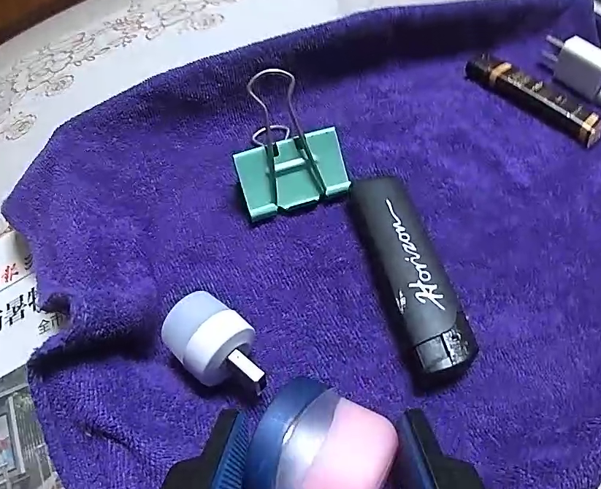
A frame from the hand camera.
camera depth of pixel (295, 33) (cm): 20.2
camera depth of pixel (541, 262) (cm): 15.3
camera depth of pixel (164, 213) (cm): 17.9
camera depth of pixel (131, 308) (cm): 12.3
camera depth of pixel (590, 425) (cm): 9.2
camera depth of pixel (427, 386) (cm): 13.0
